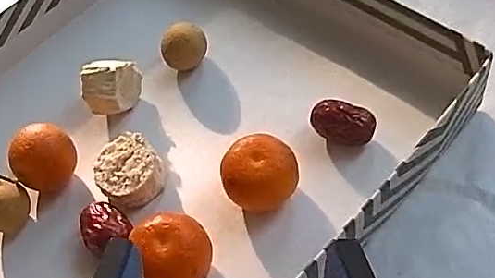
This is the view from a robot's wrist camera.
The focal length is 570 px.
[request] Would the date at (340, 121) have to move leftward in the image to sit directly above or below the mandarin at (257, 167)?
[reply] Yes
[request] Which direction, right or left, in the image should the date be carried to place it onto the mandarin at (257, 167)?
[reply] Left
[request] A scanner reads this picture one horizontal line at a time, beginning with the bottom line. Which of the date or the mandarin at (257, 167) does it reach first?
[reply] The mandarin
